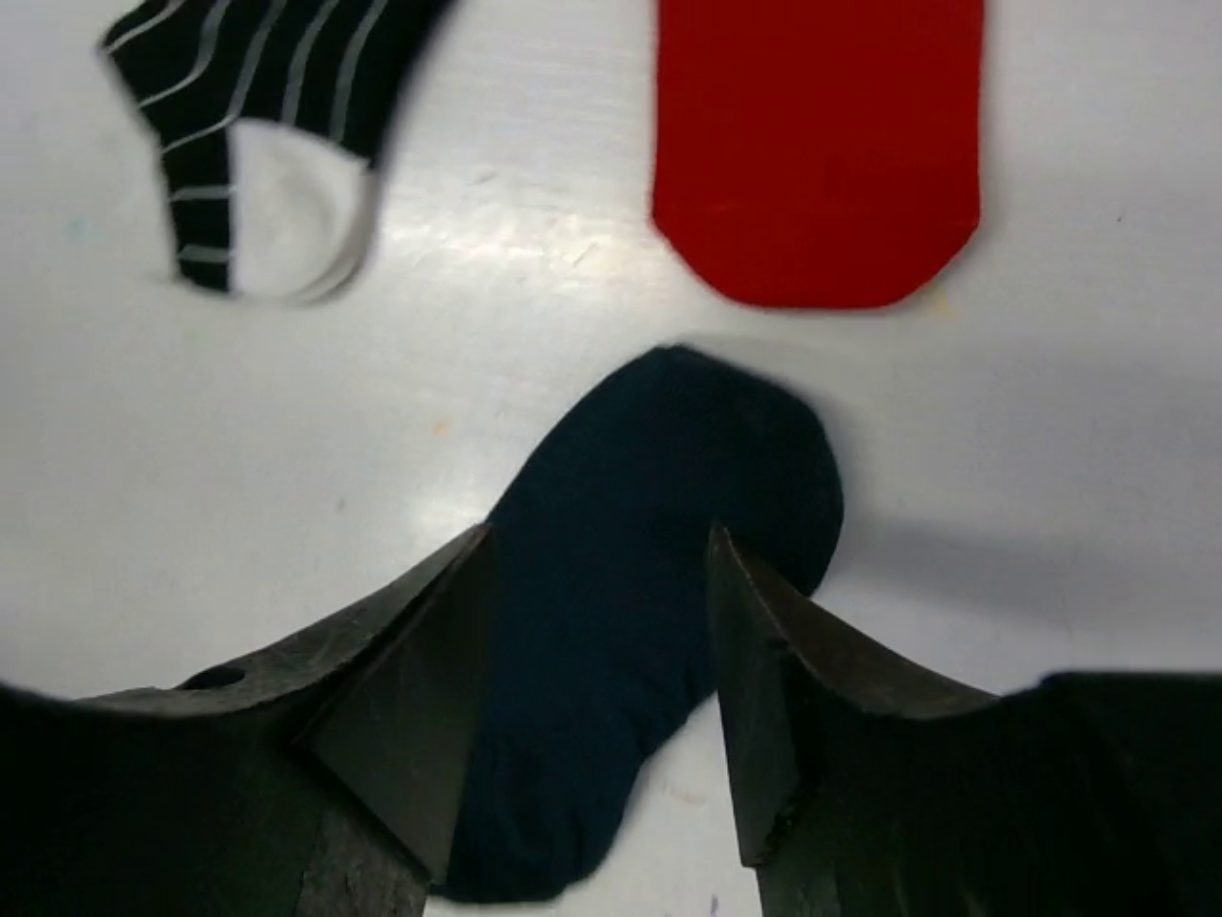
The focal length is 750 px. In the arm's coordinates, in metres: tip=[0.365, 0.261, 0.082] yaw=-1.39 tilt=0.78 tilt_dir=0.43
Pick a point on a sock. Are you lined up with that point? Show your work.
Sock: pixel (816, 180)
Going straight down, the gripper lands at: (658, 498)
Error right in the picture ≈ 0.039 m
Error up in the picture ≈ 0.081 m
Picture right, in the arm's axes = (cos(yaw), sin(yaw)) = (cos(-1.39), sin(-1.39)) = (0.180, -0.984)
Picture up, in the arm's axes = (-sin(yaw), cos(yaw)) = (0.984, 0.180)
Move = error right · picture right + error up · picture up = 0.039 · (0.180, -0.984) + 0.081 · (0.984, 0.180) = (0.087, -0.024) m
Target = tip + move = (0.365, 0.261) + (0.087, -0.024) = (0.452, 0.237) m
Distance to move = √(0.087² + (-0.024)²) = 0.090 m
Lined up (within 0.02 m)? 0.090 ≥ 0.02, so no
